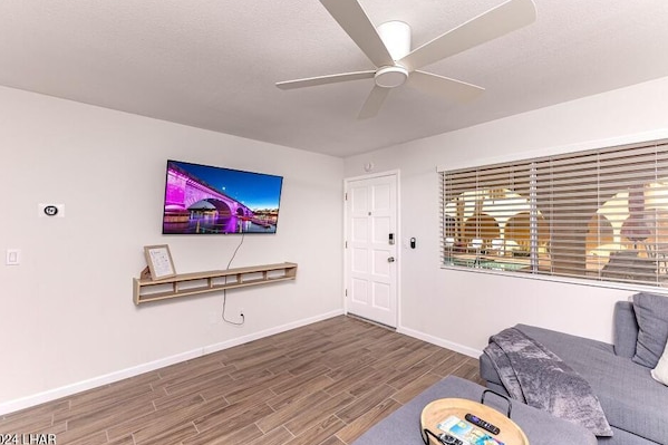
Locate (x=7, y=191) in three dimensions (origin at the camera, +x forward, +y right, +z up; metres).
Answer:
(2.33, -2.51, 0.24)

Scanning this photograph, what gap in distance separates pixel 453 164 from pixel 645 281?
1.85 m

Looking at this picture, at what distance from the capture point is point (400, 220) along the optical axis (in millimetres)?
3964

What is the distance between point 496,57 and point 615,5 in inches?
22.1

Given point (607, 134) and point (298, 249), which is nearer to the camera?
point (607, 134)

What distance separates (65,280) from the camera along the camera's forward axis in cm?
256

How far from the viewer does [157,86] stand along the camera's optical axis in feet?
7.69

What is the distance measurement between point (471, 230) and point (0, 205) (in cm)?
413

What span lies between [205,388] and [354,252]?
2.66 m

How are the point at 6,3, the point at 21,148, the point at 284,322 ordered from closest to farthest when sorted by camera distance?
1. the point at 6,3
2. the point at 21,148
3. the point at 284,322

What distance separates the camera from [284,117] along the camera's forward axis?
3.00 m

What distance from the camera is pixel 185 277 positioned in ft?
9.88

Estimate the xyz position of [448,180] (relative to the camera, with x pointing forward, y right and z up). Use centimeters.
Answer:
(348, 131, 48)

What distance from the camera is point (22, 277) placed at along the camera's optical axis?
2.40 m

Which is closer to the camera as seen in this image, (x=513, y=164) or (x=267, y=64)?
(x=267, y=64)

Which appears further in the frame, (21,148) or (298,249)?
(298,249)

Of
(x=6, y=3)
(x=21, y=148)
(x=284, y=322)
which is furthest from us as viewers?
(x=284, y=322)

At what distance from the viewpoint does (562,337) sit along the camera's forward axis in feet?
8.09

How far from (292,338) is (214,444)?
5.92 feet

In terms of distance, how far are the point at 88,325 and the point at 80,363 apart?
0.31 metres

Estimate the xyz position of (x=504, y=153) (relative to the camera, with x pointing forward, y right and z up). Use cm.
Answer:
(301, 169, 68)

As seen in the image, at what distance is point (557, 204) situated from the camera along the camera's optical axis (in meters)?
2.71

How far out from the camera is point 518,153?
2904 mm
